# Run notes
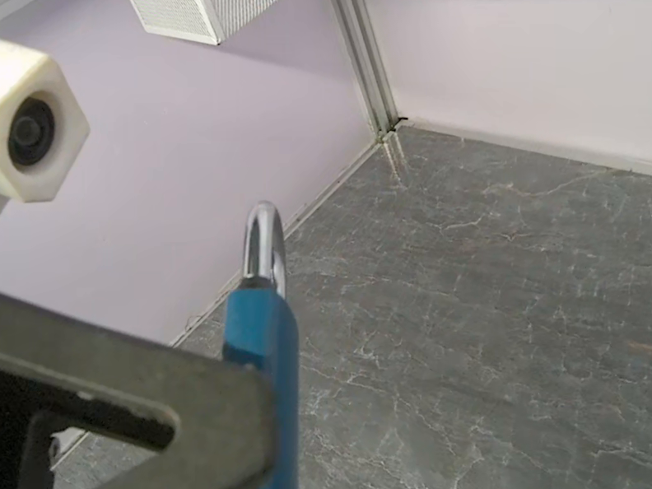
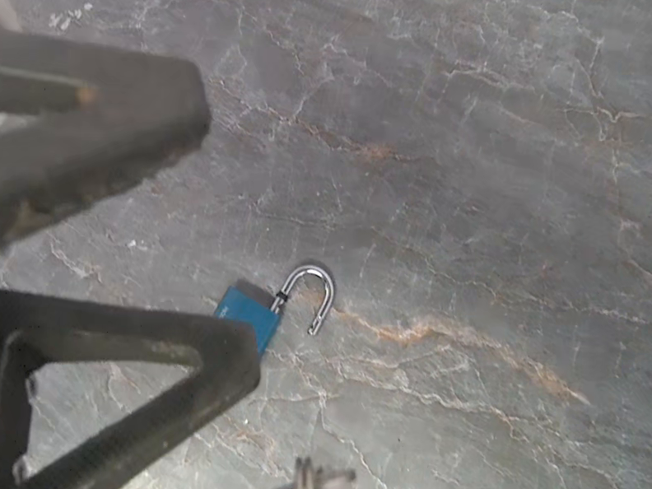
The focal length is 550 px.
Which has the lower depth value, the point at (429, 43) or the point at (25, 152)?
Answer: point at (25, 152)
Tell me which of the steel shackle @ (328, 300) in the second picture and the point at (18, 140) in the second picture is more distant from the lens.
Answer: steel shackle @ (328, 300) in the second picture
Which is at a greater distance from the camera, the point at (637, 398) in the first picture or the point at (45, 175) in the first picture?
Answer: point at (637, 398) in the first picture
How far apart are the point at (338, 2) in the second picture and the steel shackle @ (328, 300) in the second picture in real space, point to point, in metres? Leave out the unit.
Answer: 0.207
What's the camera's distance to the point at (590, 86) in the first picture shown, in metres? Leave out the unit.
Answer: 0.612
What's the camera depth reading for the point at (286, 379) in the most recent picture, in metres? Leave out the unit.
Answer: 0.337
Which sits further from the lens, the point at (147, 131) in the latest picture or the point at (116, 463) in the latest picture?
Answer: point at (116, 463) in the latest picture
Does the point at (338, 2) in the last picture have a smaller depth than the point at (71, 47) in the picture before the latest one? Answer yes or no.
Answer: yes
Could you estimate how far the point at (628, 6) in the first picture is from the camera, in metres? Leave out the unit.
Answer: 0.537
